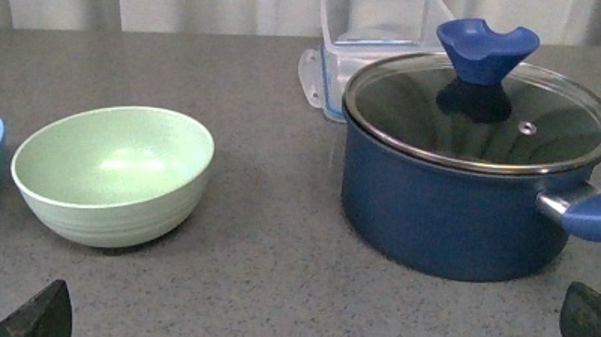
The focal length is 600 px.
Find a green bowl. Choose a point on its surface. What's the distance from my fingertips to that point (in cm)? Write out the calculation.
Where the fingertips would meet: at (302, 296), depth ≈ 10.0 cm
Green bowl: at (110, 177), depth ≈ 45.9 cm
Forward = object depth − fingertip depth = 45.9 − 10.0 = 35.9 cm
Right of the fingertips ≈ -12.0 cm
Down from the fingertips ≈ -1.1 cm
Distance = √(forward² + right² + down²) = √(35.9² + (-12.0)² + (-1.1)²) = 37.9 cm
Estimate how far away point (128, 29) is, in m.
0.795
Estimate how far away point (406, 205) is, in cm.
36.3
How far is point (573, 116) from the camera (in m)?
0.370
